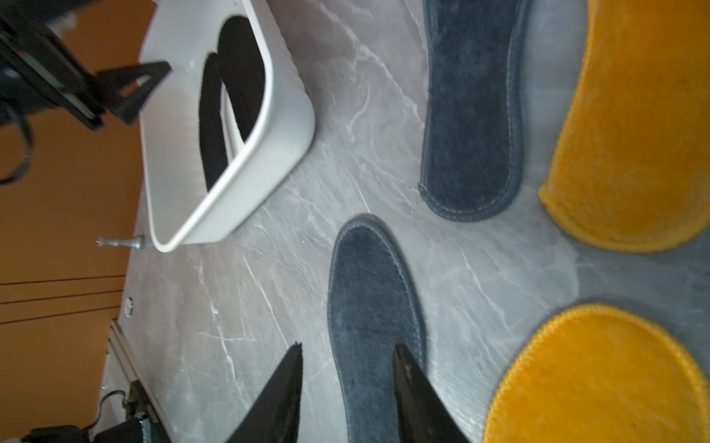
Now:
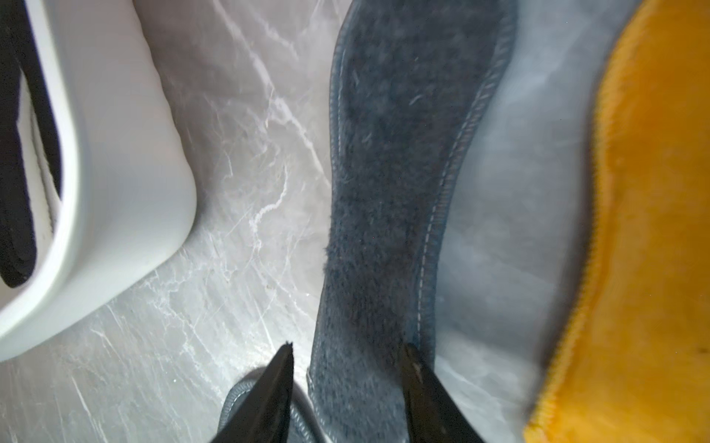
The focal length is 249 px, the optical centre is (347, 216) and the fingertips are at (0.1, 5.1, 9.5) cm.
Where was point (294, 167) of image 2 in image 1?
[373, 83]
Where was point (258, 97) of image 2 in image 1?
[349, 50]
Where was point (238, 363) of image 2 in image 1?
[342, 218]
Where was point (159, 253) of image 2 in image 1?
[296, 149]
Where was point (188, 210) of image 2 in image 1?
[310, 126]
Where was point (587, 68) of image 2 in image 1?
out of view
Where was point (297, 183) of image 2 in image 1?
[375, 92]
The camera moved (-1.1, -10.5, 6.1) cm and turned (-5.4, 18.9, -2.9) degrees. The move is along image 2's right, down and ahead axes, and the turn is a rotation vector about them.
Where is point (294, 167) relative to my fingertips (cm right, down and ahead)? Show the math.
Same point in image 1: (373, 83)
Lens distortion: small, but non-square pixels can throw off triangulation
Estimated depth ≈ 14.7 cm
Right of the camera ≈ -3.1 cm
Down from the camera ≈ -2.7 cm
From the fingertips = (right, down, depth) − fingertips = (-3.1, -2.7, 14.7) − (0.1, 5.1, 9.5) = (-3.2, -7.8, 5.2) cm
Is that point where the fingertips would close? no
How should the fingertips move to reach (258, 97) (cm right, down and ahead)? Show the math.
Same point in image 1: (349, 50)
Lens distortion: small, but non-square pixels can throw off triangulation
Estimated depth ≈ 15.5 cm
Right of the camera ≈ -5.5 cm
Down from the camera ≈ -6.9 cm
From the fingertips = (right, down, depth) − fingertips = (-5.5, -6.9, 15.5) − (0.1, 5.1, 9.5) = (-5.6, -12.0, 6.0) cm
Is that point where the fingertips would close? no
